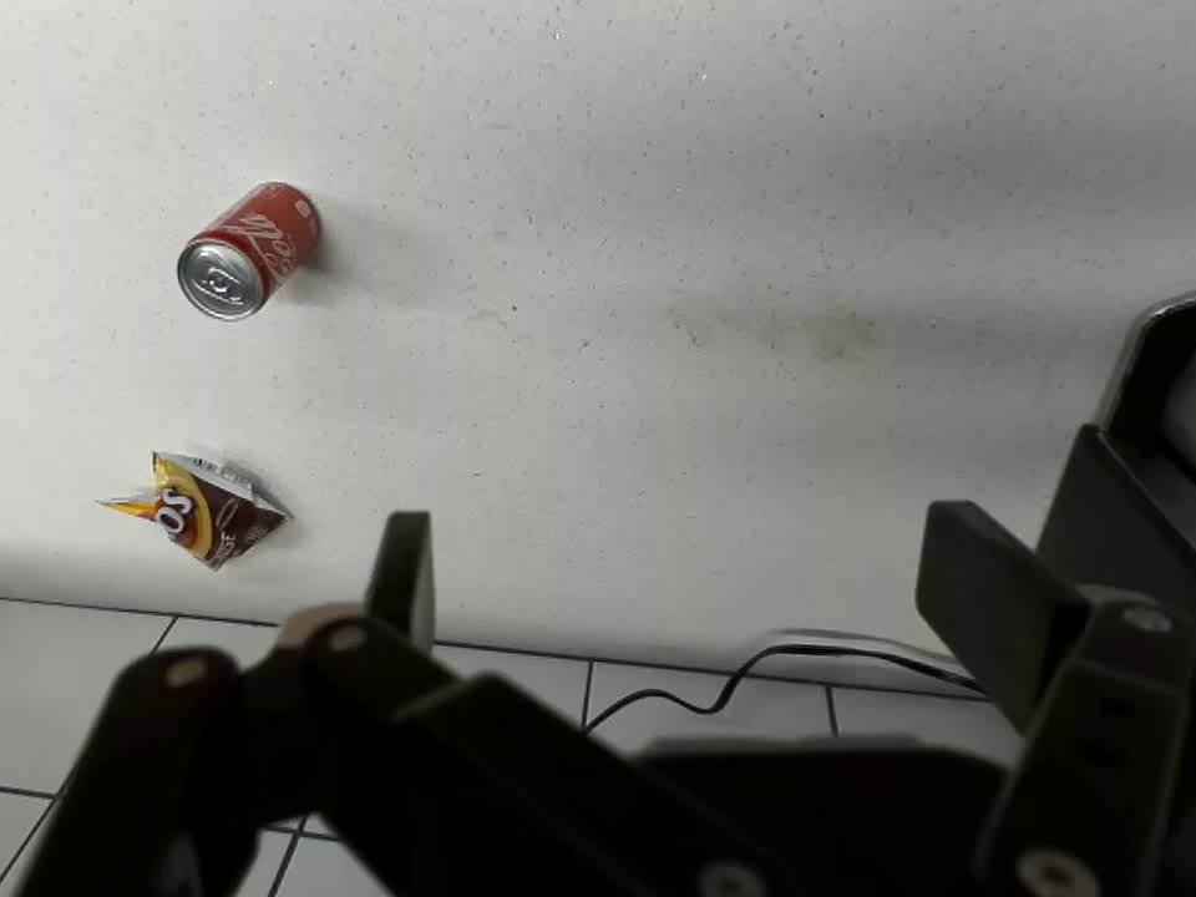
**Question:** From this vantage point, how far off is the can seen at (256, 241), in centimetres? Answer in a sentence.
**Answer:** Seen from the camera, the can seen at (256, 241) lies at a depth of 55.2 centimetres.

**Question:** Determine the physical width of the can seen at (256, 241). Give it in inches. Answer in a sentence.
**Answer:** From the image, the width of the can seen at (256, 241) is estimated at 2.1 inches.

